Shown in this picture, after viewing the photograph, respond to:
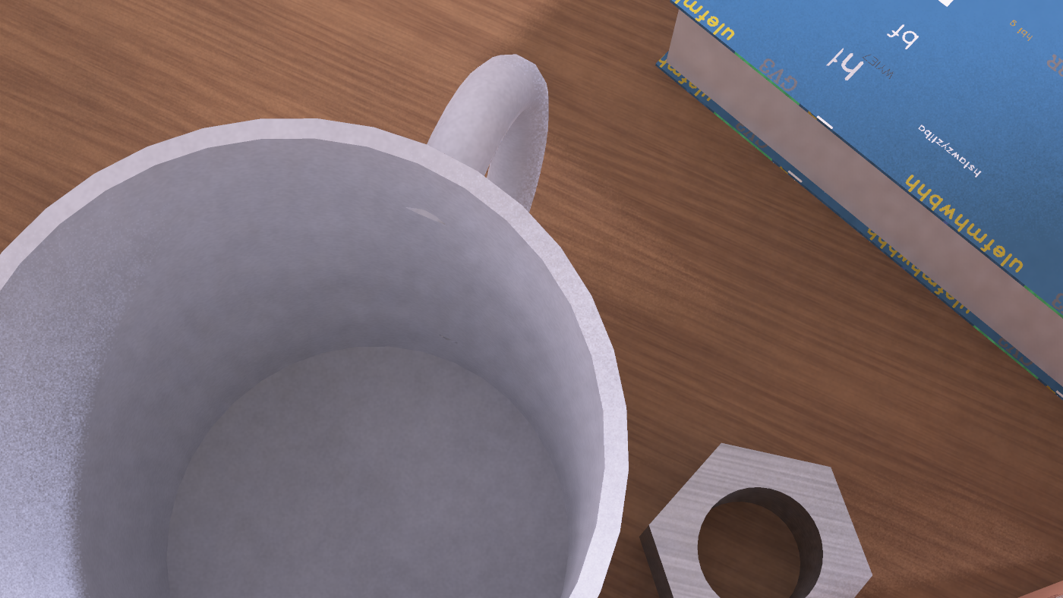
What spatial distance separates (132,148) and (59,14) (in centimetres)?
4.0

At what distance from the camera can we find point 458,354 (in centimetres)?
26.2

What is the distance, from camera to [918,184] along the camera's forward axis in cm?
25.7

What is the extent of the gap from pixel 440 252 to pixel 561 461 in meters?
0.062

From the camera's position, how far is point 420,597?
0.842ft

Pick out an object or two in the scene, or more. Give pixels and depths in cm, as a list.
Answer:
- mug (310, 369): 27.1 cm

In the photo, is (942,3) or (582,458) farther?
(942,3)

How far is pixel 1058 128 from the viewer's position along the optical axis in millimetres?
262

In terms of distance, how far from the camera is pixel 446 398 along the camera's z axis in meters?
0.269

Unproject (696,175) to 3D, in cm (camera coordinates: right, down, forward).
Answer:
(3.8, -2.9, 29.0)

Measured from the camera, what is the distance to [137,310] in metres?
0.201

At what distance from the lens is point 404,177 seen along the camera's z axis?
0.575ft

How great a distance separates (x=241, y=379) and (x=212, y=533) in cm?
3.2

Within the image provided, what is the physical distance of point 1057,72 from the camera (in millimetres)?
265

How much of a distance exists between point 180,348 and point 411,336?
0.172 ft

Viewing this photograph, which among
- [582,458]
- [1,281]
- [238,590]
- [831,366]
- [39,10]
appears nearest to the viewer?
[1,281]

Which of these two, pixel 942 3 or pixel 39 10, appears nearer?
pixel 942 3

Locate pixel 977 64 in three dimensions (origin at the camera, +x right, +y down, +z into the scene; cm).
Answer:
(9.5, -5.0, 26.6)
